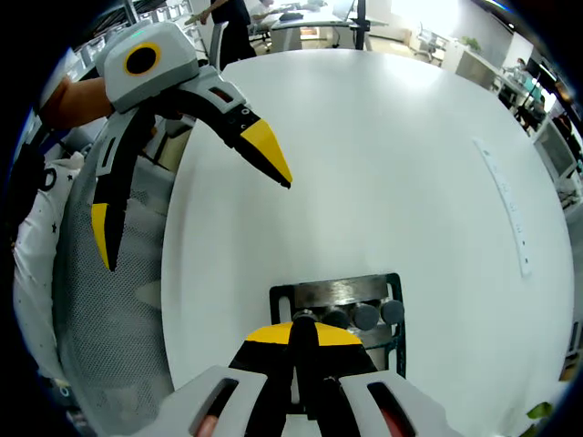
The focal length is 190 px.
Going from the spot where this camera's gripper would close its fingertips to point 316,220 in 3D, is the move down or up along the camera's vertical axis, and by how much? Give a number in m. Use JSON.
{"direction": "up", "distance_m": 0.074}

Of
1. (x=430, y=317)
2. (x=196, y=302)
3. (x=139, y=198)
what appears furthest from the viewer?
(x=139, y=198)

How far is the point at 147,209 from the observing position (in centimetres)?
23.0

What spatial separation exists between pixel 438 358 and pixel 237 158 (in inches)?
15.19

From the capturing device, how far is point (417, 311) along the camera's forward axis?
17.6 cm

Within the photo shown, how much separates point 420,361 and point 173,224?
1.211 ft

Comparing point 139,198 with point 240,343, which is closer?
point 240,343

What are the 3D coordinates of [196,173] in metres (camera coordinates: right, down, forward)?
(-0.163, -0.090, 0.263)

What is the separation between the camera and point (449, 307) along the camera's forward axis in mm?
171

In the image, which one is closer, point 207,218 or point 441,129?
point 207,218

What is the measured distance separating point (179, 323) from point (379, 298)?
23.1 cm

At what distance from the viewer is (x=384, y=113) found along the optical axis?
27.9cm

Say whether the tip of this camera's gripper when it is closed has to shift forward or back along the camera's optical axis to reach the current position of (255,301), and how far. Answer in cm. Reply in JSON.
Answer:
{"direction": "forward", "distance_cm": 7.0}

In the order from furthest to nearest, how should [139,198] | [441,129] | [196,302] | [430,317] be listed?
[441,129], [139,198], [196,302], [430,317]

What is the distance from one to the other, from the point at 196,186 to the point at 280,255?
169 mm

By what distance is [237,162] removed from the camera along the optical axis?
0.260 m

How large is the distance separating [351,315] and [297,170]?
18.7 centimetres

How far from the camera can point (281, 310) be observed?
0.618 ft

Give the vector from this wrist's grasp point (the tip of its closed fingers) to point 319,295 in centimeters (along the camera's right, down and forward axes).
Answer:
(1.1, -1.0, 2.5)

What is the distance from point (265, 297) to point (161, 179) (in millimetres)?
249

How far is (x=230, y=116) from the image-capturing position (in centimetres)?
11.7

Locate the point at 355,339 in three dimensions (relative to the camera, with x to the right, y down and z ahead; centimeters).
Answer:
(2.7, 5.3, 8.2)

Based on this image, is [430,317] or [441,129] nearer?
[430,317]

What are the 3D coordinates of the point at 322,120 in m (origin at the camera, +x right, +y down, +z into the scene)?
(0.037, -0.180, 0.277)

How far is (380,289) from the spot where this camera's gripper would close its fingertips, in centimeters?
6.8

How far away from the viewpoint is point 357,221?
21.6cm

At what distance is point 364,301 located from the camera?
14.5cm
